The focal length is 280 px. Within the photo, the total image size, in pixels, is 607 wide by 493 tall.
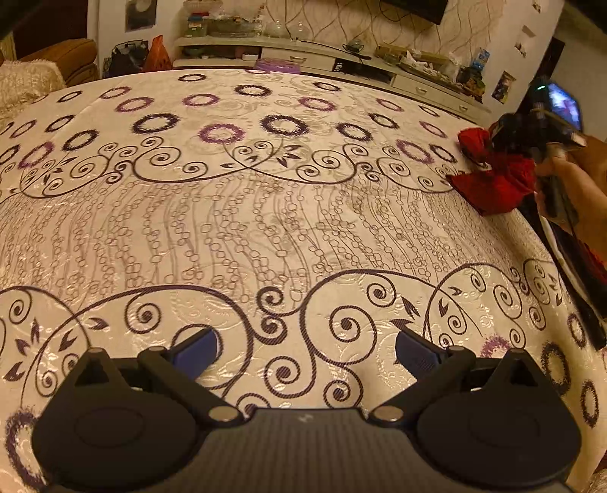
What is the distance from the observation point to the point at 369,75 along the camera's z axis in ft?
5.309

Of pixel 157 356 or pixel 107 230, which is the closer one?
pixel 157 356

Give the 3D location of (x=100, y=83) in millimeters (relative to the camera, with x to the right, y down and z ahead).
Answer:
(-459, -398, 398)

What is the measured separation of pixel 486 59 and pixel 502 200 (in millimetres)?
2530

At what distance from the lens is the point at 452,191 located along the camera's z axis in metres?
0.346

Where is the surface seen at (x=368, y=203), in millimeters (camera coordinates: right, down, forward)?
(62, -61, 277)

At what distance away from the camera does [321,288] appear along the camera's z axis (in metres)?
0.202

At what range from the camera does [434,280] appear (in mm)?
232

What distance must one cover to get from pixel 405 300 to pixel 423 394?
6.03 inches

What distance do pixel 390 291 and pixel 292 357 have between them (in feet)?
0.316

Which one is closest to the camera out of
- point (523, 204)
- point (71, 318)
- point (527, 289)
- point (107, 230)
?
point (71, 318)

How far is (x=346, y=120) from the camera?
411 millimetres

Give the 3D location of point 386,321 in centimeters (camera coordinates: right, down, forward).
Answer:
(5.8, 4.3, 19.7)

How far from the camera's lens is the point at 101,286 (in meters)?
0.162

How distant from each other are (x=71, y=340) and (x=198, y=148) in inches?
9.28

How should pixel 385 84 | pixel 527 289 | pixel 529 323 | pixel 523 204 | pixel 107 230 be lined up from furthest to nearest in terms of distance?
pixel 385 84
pixel 523 204
pixel 527 289
pixel 529 323
pixel 107 230

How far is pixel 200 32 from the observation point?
1.232 meters

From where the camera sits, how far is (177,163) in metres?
0.258

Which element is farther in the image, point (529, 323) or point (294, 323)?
point (529, 323)

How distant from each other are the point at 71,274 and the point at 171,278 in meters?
0.087

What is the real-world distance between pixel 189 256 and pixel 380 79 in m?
2.037

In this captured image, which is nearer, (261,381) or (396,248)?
(261,381)

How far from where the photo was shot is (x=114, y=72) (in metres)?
1.203
